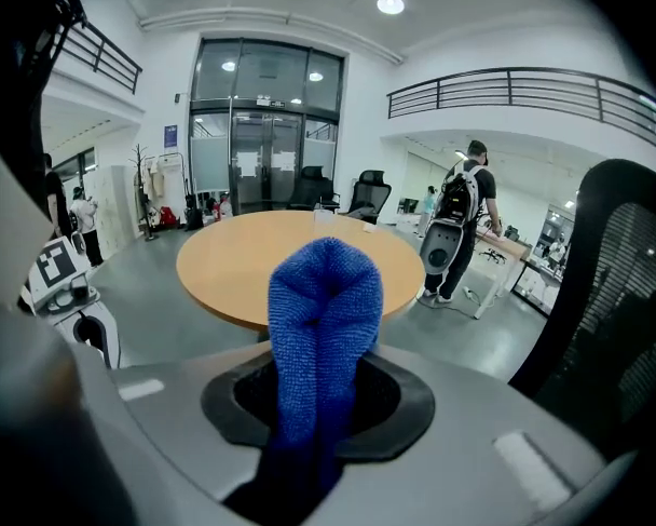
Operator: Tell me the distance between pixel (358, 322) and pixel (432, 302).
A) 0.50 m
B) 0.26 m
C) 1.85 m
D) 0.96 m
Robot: C
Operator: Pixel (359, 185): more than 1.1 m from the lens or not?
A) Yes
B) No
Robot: A
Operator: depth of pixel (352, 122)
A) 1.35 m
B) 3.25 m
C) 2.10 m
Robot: B
